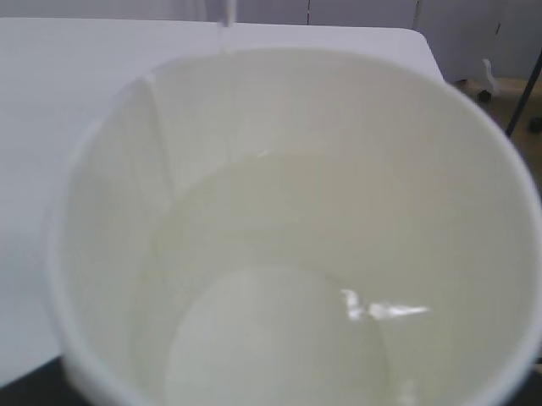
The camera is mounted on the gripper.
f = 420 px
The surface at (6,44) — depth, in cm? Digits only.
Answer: 51.8
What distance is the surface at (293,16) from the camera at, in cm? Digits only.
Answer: 171.9
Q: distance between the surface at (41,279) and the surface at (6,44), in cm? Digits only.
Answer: 40.0
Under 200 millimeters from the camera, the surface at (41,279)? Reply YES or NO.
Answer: NO
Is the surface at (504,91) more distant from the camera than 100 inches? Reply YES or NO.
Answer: NO
